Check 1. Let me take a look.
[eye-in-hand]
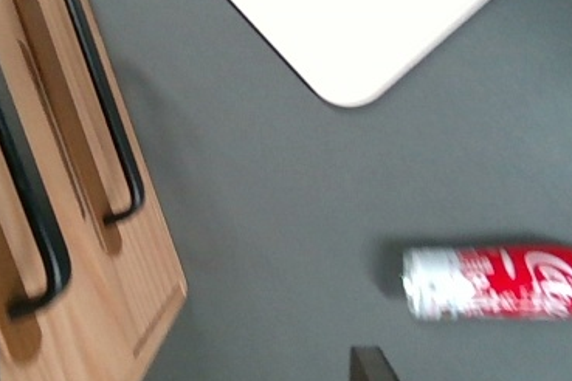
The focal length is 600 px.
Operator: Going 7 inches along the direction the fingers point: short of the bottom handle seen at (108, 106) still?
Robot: Yes.
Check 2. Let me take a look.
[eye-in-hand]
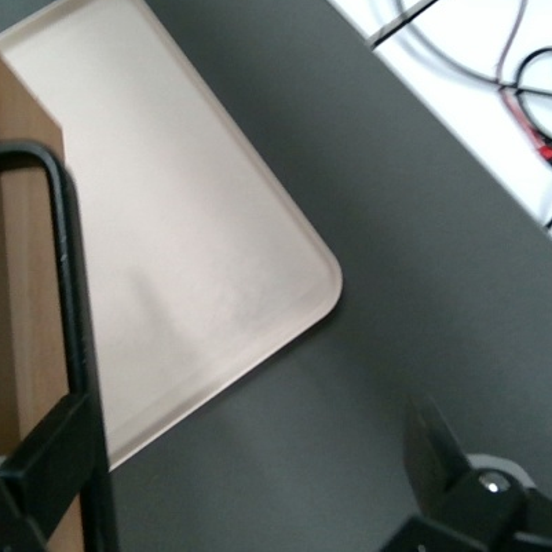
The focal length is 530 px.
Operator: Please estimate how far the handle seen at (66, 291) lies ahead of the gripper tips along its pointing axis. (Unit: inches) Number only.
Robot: 0.5
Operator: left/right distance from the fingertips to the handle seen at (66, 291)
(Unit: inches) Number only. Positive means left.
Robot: 2.2
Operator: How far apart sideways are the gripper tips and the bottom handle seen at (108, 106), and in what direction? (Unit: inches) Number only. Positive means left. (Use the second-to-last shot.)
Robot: 2.3
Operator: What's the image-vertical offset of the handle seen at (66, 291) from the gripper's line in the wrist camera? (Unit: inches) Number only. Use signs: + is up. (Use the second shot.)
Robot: 1.2
